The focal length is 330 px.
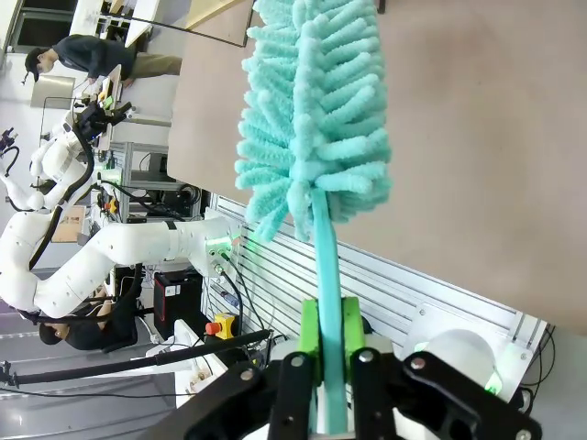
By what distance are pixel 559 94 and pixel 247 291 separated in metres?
0.88

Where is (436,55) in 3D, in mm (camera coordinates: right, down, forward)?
(206, -241, 388)

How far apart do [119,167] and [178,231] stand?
1.59m

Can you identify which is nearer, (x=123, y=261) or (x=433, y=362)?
(x=433, y=362)

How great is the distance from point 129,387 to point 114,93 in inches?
119.45

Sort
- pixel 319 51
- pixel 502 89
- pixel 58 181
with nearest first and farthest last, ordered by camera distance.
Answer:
pixel 319 51 < pixel 502 89 < pixel 58 181

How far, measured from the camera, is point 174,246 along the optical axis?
90.7cm

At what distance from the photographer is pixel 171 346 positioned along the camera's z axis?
1.12 metres

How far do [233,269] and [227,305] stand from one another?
0.14 meters

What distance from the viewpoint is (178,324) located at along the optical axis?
113.3cm

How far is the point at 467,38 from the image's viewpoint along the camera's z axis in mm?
348

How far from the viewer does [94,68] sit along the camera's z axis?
73.82 inches

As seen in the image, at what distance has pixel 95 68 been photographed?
187.7 centimetres

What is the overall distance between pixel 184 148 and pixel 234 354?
65.3 cm

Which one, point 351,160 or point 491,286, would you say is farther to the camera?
point 491,286

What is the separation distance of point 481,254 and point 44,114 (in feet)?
18.95

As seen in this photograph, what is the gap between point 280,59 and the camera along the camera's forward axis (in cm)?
15.2

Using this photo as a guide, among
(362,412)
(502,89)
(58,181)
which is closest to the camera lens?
(362,412)

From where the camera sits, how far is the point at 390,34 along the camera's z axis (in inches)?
17.17

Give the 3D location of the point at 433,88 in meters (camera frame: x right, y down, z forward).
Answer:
(0.199, -0.192, 0.398)

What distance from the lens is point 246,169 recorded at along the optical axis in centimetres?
16.6

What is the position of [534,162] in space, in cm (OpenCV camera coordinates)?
(28.6, -7.7, 30.7)

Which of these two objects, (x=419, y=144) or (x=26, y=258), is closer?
(x=419, y=144)
